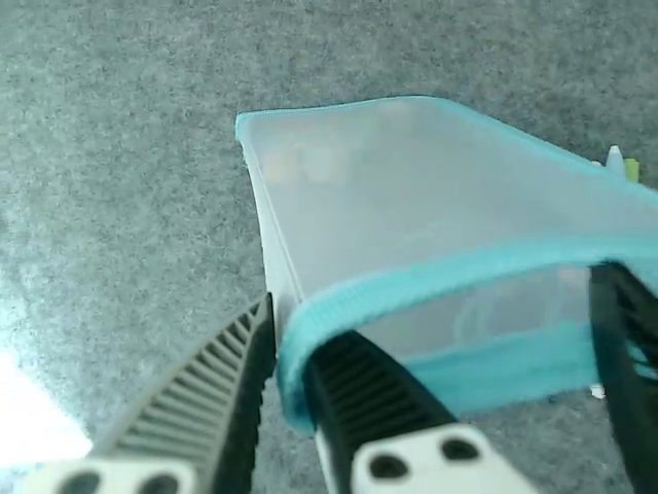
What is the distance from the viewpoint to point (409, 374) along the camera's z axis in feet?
0.319

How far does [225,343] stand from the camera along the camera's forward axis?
110mm

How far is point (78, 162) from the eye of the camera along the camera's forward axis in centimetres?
27.1

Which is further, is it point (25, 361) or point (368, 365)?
point (25, 361)

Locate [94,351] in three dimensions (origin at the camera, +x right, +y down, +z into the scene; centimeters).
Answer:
(-13.1, 5.6, 26.1)

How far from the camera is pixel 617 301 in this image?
0.106 metres

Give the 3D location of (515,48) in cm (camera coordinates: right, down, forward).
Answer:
(11.2, -12.1, 28.0)

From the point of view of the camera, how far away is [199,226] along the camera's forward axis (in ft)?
0.882

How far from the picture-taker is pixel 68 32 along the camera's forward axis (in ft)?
0.914

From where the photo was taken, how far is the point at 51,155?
27.1 cm

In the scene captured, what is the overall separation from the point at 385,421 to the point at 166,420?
40 mm

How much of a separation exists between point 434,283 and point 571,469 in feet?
0.738

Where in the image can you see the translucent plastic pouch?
(432, 226)

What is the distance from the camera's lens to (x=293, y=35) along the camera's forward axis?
0.920 feet

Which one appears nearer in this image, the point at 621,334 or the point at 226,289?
the point at 621,334

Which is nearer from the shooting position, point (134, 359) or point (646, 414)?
point (646, 414)

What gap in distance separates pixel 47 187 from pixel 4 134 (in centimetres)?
4.2
